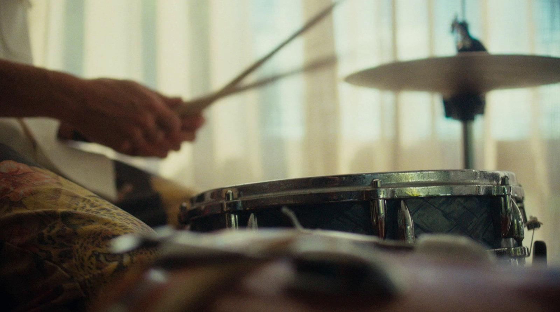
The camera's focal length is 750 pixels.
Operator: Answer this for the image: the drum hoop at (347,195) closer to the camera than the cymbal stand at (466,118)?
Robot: Yes.
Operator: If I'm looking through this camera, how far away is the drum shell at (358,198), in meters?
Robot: About 0.689m.
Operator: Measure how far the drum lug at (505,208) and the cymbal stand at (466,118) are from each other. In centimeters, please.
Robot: 50.3cm or so.
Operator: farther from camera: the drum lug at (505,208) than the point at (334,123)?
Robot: No.
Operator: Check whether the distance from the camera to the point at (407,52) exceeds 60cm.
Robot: Yes.
